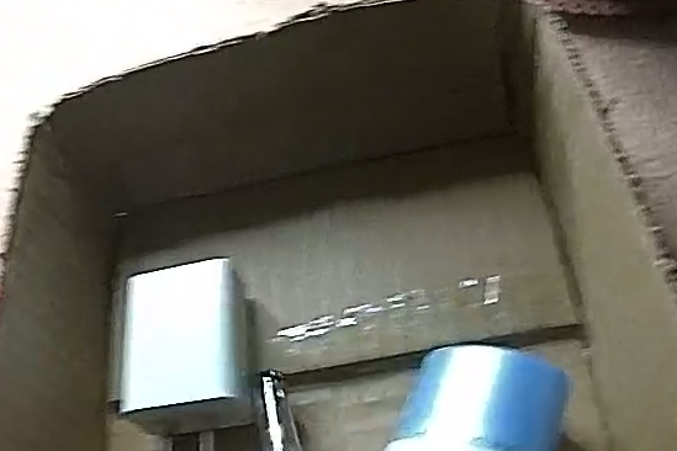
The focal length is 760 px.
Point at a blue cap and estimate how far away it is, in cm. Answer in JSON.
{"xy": [487, 401], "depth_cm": 18.4}
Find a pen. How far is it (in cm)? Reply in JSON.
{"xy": [280, 449], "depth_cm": 21.2}
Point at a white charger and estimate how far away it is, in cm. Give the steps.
Pixel: (183, 357)
Endpoints: (172, 266), (192, 432)
Size in pixels = sqrt((192 - 172)**2 + (432 - 266)**2) = 167 px
Physical size ~ 5.1 cm
Depth = focal length * physical size / size in pixels = 760 * 5.1 / 167 = 23.2 cm
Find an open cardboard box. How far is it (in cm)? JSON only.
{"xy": [631, 224], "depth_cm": 16.8}
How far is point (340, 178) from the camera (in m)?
0.263
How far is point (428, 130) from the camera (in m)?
0.253
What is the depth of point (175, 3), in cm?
35.3
